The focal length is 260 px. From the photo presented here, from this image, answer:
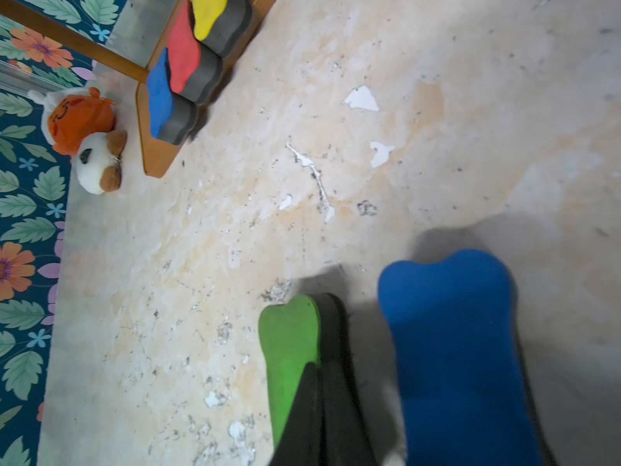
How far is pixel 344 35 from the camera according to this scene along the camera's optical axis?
0.437 feet

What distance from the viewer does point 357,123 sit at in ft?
0.40

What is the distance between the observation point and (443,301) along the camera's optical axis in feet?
0.24

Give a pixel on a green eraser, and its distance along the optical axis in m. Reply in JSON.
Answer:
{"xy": [289, 343], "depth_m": 0.100}

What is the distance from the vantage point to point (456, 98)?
0.10 metres

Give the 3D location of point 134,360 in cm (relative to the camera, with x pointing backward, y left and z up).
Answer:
(-25.0, 16.5, -11.2)

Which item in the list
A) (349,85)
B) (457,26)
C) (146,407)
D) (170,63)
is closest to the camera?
(457,26)

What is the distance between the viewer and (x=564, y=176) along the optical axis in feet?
0.25

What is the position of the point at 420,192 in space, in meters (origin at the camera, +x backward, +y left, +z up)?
(-0.101, -0.043, 0.015)

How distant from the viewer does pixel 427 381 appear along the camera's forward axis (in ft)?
0.24

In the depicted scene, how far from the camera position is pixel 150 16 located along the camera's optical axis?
1.115ft

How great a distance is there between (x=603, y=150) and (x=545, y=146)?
0.51 inches

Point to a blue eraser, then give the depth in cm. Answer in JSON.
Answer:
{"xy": [454, 343], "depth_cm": 7.0}

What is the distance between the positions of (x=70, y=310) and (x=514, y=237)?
0.58 metres

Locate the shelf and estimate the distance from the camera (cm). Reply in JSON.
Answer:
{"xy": [155, 161], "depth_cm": 24.7}

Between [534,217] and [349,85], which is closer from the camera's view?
[534,217]

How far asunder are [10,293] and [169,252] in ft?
1.83

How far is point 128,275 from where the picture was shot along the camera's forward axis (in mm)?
283

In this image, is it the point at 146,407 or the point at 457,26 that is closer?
the point at 457,26

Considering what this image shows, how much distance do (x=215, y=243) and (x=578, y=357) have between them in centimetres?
18.3

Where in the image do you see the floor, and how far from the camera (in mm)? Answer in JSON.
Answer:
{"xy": [413, 161], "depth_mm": 104}
